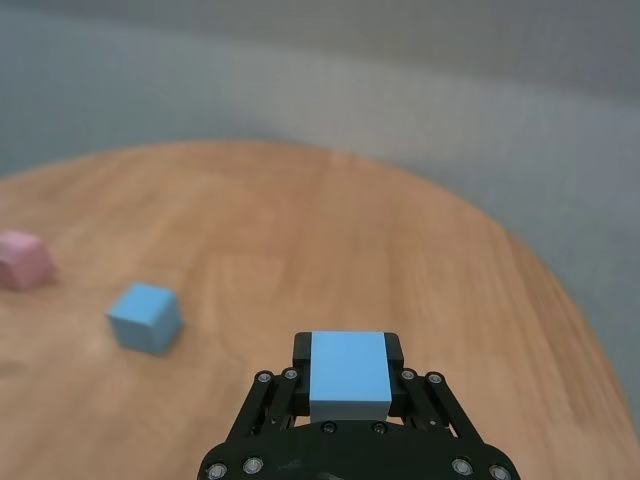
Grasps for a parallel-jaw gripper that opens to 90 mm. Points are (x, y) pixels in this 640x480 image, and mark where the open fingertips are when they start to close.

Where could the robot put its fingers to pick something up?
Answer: [[87, 327], [210, 331]]

